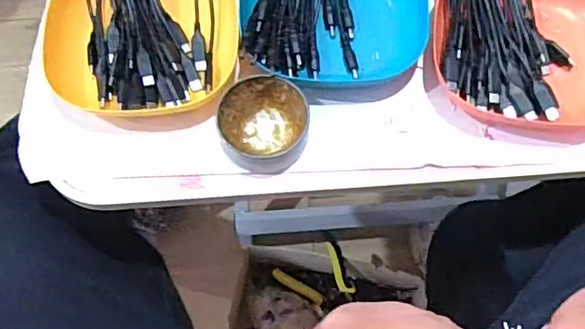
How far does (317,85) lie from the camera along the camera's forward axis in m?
0.435

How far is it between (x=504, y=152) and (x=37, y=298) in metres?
0.353

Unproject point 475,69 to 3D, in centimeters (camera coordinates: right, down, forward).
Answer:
(12.7, -6.6, 41.0)

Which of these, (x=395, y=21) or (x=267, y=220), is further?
(x=267, y=220)

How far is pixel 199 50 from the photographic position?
17.49 inches

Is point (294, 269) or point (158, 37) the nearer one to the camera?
point (158, 37)

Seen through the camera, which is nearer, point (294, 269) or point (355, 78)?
point (355, 78)

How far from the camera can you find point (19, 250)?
1.411 feet

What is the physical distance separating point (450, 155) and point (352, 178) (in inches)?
2.80

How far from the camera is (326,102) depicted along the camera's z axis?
43.3 centimetres

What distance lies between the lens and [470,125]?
42.7 cm

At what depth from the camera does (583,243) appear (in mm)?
470

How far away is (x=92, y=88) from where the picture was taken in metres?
0.427

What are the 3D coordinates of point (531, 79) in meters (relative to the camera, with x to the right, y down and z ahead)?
(0.168, -0.060, 0.413)

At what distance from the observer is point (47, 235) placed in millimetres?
438

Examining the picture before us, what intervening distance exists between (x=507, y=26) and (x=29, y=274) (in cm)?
39.3

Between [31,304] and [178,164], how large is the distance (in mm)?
146

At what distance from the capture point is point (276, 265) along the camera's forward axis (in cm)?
85.4

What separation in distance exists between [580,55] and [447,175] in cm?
13.8

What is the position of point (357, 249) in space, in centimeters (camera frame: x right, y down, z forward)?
(10.2, 13.4, 92.2)

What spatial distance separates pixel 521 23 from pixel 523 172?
0.363 feet
